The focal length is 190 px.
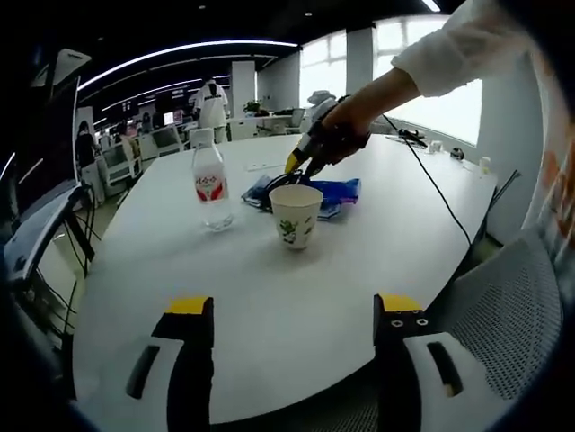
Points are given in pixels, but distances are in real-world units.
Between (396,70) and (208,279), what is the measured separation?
1.418 ft

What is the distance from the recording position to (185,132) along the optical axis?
253.7 centimetres

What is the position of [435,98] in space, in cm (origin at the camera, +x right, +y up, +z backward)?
(184.4, 149.5, -158.3)

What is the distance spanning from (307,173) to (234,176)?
9.97 inches

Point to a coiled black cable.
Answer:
(277, 184)

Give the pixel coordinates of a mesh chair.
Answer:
[503,315]

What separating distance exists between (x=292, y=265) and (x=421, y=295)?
192 millimetres

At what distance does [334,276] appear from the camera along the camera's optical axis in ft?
0.79

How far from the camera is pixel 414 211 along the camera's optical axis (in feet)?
1.26

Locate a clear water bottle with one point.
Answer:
(209, 187)

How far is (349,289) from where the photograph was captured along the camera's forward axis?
0.727 ft

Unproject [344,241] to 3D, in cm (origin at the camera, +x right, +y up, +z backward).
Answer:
(8.4, -4.5, -30.0)

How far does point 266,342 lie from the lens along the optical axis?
16.3cm

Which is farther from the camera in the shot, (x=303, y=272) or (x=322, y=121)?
(x=322, y=121)

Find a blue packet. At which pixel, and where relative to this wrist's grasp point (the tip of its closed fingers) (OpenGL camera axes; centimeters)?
[340,192], offset (9.7, 9.4, -24.8)

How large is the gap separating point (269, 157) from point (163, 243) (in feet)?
1.75

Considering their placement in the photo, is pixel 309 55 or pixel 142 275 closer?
pixel 142 275

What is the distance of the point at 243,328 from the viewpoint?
0.17 metres

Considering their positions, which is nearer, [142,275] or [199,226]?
[142,275]

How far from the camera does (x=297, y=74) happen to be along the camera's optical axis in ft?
13.32

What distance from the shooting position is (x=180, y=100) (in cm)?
235.1

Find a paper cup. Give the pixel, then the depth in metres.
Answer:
(296, 216), 0.245 metres

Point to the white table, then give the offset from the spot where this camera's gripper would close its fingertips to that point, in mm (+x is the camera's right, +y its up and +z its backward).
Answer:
[269,307], offset (-24, -58, -77)
